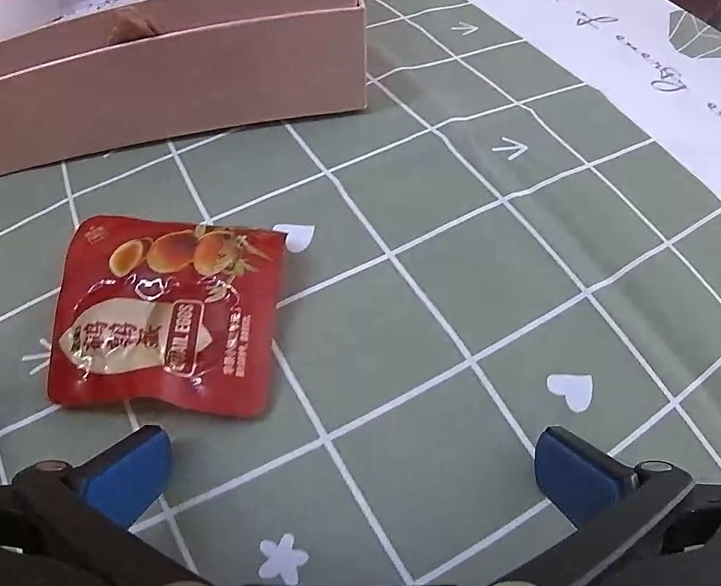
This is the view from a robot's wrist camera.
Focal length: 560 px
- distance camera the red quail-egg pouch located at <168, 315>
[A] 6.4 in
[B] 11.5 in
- A
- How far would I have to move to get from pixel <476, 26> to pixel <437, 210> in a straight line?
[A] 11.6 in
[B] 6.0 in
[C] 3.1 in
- B
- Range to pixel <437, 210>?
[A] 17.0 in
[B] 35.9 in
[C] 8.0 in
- C
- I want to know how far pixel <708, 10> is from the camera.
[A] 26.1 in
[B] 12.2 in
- A
